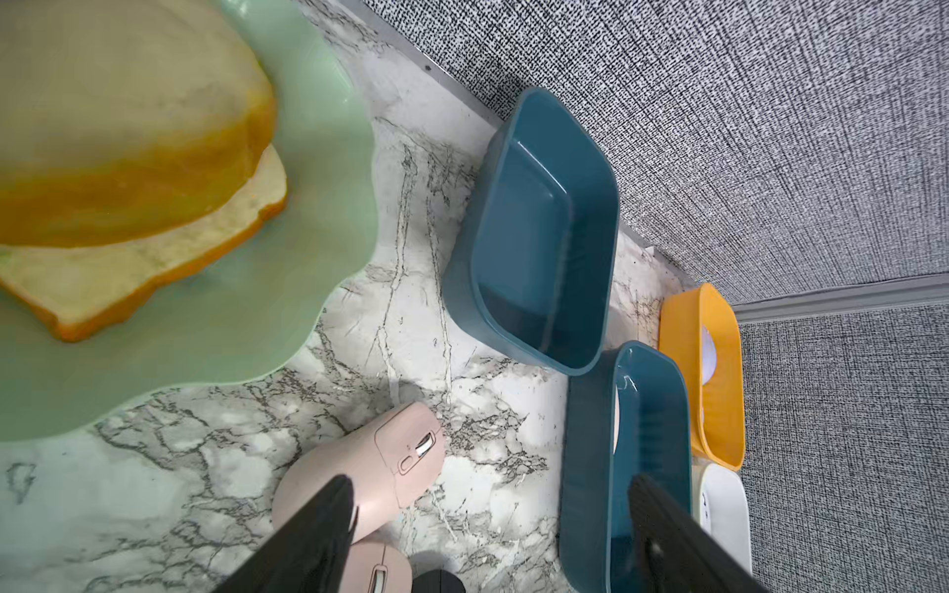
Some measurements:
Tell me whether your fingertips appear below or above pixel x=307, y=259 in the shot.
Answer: Below.
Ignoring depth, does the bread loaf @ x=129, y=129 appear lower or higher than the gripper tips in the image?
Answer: Higher.
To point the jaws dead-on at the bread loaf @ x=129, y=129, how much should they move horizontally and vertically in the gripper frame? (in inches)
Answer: 5.1in left and 3.4in up.
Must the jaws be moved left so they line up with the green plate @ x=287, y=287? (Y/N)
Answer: Y.
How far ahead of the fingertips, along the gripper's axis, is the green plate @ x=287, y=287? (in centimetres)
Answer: 10.7cm.
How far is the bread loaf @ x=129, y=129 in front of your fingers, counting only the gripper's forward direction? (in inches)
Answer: 2.9in.
